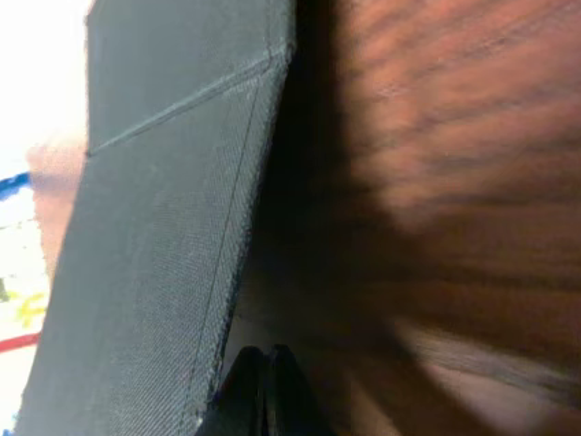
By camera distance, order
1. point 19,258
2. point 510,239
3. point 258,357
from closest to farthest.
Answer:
point 510,239, point 258,357, point 19,258

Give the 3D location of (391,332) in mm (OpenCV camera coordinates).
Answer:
(19, 22, 86)

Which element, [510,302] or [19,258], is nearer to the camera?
[510,302]

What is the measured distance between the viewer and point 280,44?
9.5 centimetres

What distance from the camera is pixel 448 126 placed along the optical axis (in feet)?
0.227

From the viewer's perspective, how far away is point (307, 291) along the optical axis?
4.22 inches

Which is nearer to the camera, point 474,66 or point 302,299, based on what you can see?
point 474,66

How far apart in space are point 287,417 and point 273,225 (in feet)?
0.193

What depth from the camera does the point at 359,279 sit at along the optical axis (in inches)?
3.58

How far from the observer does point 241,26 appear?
0.109 metres

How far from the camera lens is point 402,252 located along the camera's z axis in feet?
0.265

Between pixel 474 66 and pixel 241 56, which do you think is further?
pixel 241 56

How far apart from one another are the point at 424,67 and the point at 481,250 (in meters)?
0.029

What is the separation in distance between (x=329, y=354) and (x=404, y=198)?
4.4 centimetres

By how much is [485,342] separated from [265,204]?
6.4cm

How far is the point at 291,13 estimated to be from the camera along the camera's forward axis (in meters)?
0.094

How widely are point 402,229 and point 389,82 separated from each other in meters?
0.025

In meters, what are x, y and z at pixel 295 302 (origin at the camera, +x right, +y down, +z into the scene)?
(0.001, 0.021, 0.112)

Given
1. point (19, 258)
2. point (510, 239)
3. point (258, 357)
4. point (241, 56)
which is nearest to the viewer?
point (510, 239)

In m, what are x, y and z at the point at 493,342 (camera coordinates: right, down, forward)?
(0.030, 0.019, 0.069)

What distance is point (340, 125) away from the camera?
0.089 m

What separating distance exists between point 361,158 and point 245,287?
0.209ft

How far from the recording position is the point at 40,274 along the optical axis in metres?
0.861
